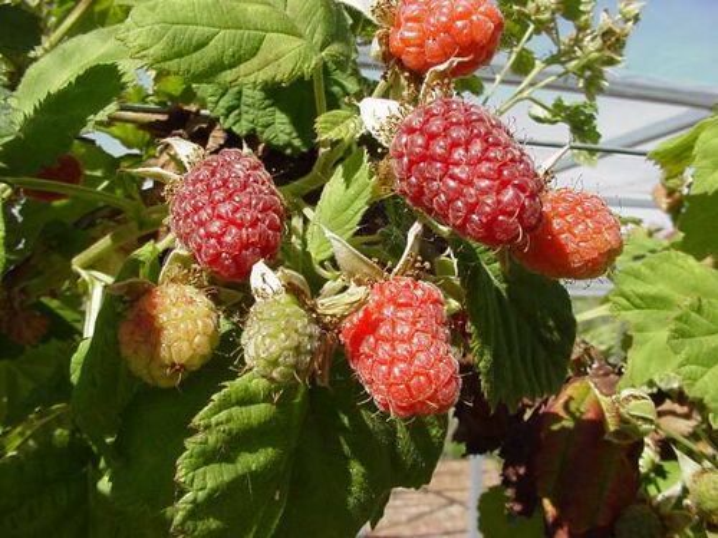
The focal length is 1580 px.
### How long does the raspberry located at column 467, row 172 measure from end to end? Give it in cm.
Roughly 3.1cm.

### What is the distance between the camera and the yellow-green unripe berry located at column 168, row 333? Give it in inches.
The depth is 11.7in.

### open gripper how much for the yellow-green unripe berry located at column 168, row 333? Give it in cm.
2.0cm

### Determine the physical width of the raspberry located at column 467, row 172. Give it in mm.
roughly 21mm

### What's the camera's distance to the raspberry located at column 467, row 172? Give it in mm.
I'd say 286mm.

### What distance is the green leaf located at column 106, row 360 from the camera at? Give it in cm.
It's 32.2cm away.

